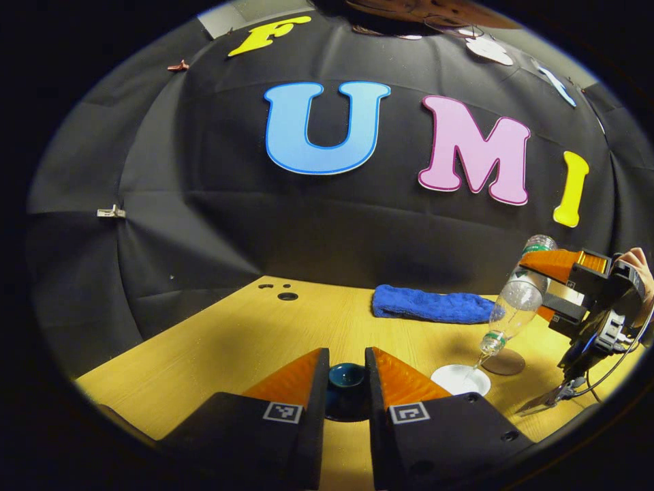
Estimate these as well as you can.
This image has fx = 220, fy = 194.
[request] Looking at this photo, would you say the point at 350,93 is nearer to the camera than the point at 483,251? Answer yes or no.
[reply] yes
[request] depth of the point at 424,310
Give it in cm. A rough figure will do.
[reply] 45 cm
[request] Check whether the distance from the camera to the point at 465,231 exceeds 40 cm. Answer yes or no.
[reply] yes
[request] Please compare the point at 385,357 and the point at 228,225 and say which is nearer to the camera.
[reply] the point at 385,357
